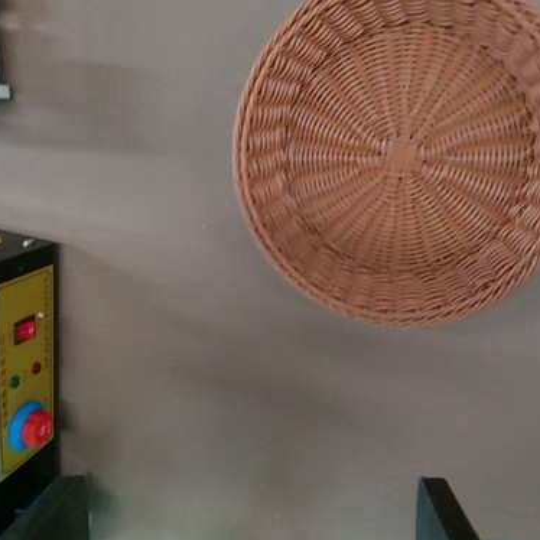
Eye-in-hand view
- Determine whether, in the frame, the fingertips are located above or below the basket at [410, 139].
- Below.
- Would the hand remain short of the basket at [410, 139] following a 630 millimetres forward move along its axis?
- No.
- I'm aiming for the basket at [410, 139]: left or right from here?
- Right.
